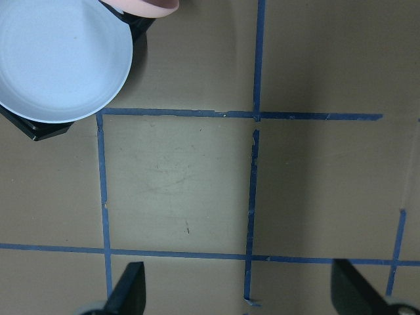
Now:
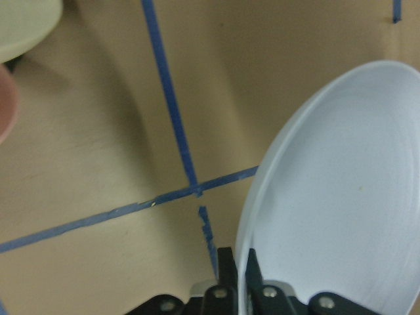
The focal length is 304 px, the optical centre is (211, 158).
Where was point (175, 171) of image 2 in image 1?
[247, 96]
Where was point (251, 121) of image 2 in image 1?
[310, 77]
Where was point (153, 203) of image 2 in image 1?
[224, 115]
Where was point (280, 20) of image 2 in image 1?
[351, 11]
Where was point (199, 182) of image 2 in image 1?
[260, 110]
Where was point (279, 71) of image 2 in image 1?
[341, 47]
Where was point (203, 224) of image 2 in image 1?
[254, 143]
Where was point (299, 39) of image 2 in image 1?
[361, 28]
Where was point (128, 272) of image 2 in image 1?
[190, 161]
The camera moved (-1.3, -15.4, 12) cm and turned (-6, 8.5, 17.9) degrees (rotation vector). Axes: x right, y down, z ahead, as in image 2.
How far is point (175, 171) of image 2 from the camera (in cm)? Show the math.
Same point in image 1: (247, 96)
Lens distortion: small
With the camera's turn undone = (247, 96) rotated by (6, -8.5, -17.9) degrees = (176, 61)
Parallax in y = 61 - 171 = -110 px
Pixels from centre = 61 - 158 = -97 px
Depth = (focal length * move down - pixels from centre * move ahead) / parallax = (304 * (-15.4) - (-97) * 12) / (-110) = (-4681.6 - (-1164)) / (-110) = -3517.6 / (-110) = 32.0 cm
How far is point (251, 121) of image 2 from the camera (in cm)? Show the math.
Same point in image 1: (310, 77)
Lens distortion: small
With the camera's turn undone = (310, 77) rotated by (6, -8.5, -17.9) degrees = (231, 25)
Parallax in y = 25 - 121 = -96 px
Pixels from centre = 25 - 158 = -133 px
Depth = (focal length * move down - pixels from centre * move ahead) / parallax = (304 * (-15.4) - (-133) * 12) / (-96) = (-4681.6 - (-1596)) / (-96) = -3085.6 / (-96) = 32.1 cm
